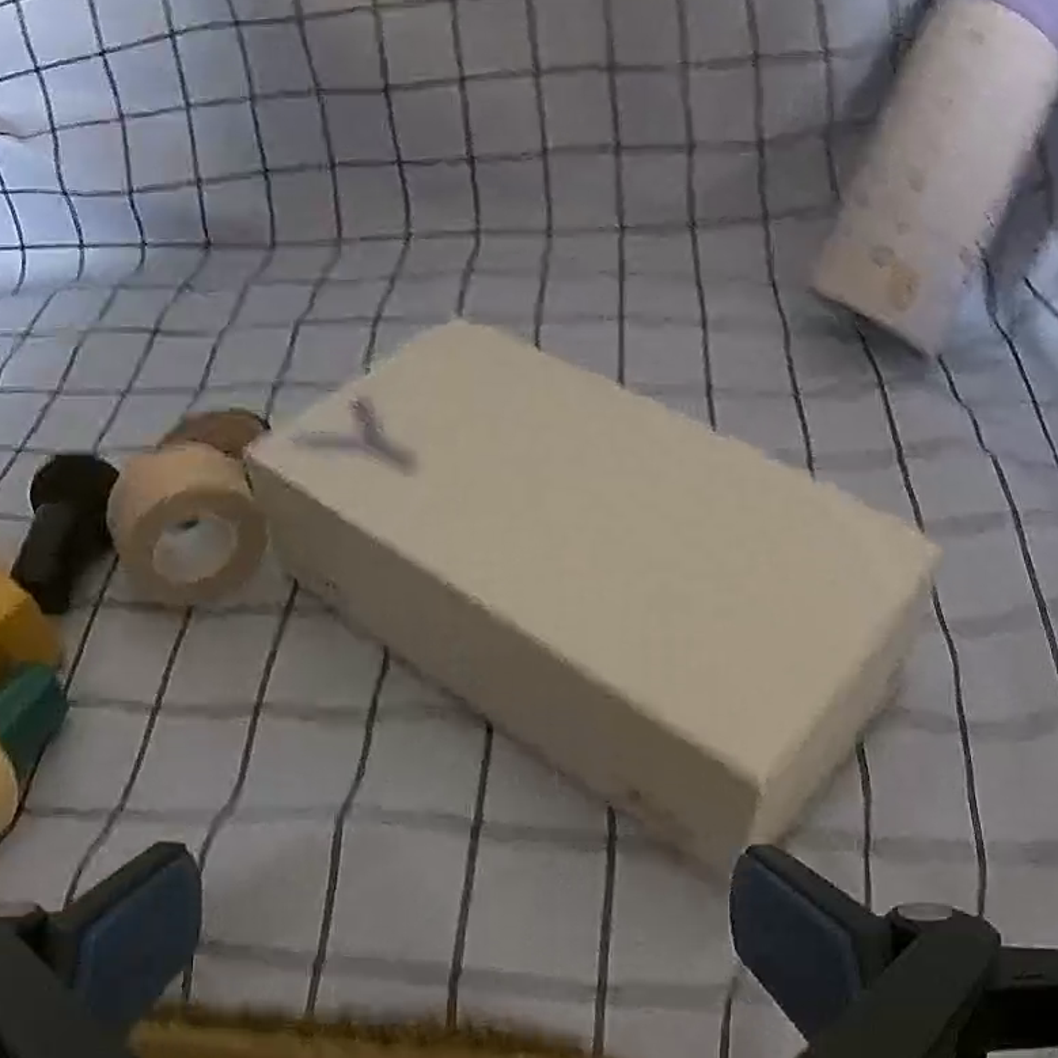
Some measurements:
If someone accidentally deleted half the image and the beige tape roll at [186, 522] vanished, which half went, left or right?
left
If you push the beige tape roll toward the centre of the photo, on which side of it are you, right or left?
left
